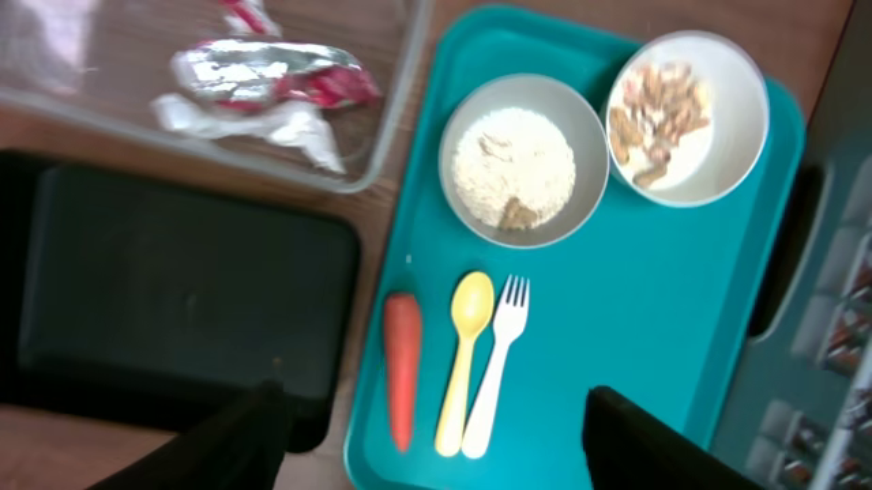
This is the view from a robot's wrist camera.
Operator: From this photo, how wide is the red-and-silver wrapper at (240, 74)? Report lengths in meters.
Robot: 0.040
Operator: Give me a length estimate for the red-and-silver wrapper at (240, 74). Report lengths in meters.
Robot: 0.135
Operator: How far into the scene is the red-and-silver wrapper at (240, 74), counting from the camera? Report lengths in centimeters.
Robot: 29.2
